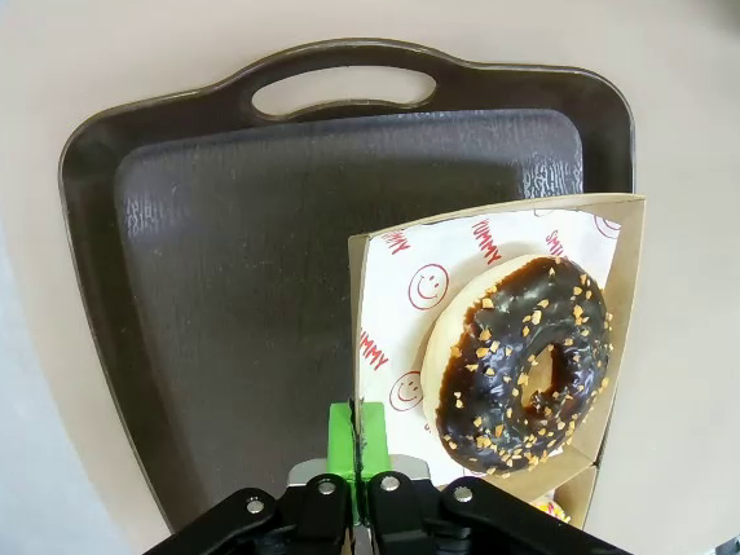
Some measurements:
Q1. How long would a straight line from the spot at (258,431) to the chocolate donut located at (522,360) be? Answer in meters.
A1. 0.177 m

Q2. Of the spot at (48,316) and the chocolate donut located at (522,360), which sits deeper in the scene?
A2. the spot at (48,316)

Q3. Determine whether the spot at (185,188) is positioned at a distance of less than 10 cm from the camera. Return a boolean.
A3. false

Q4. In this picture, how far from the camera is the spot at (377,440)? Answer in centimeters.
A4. 12.4 cm

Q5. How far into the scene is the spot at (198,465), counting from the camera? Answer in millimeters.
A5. 273 mm

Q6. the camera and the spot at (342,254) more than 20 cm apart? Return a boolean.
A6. true

